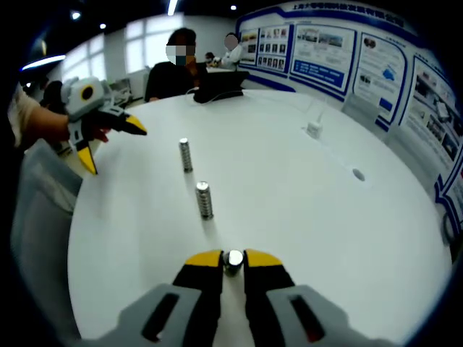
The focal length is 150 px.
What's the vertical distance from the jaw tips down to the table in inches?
1.4 in
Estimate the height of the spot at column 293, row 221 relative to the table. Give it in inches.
0.0 in
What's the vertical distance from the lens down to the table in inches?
6.6 in
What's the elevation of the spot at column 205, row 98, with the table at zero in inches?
0.7 in
